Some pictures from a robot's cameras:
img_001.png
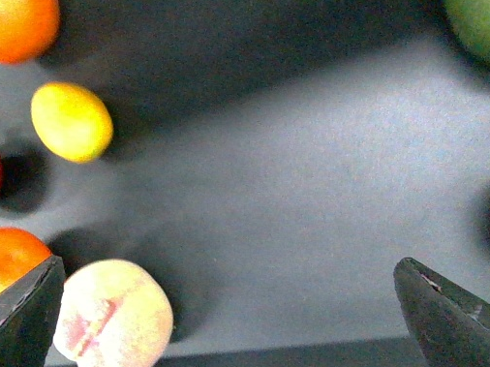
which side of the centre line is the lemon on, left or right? left
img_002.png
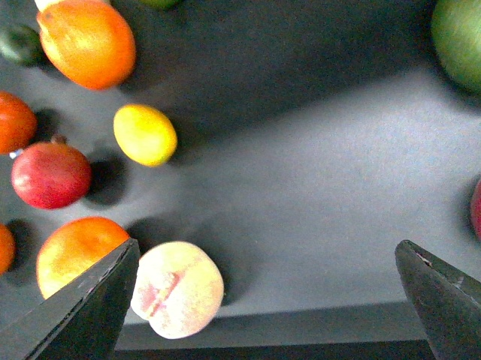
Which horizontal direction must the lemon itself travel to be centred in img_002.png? right
